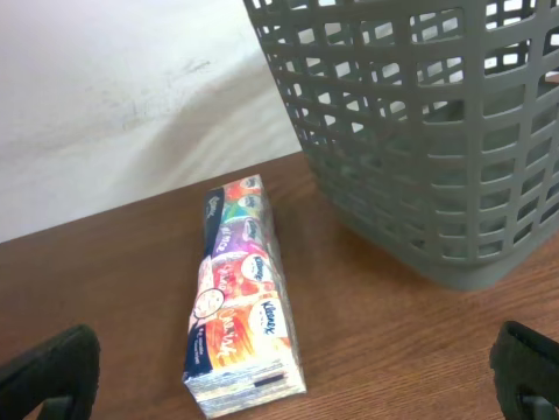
When pixel column 396, row 320 and pixel column 167, row 329 are compared by camera distance, the farther is pixel column 167, row 329.
Of pixel column 453, row 124 and pixel column 190, row 271, the one sitting further away is pixel column 190, row 271.
The distance between the lens and pixel column 117, row 359 is thirty-six centimetres.
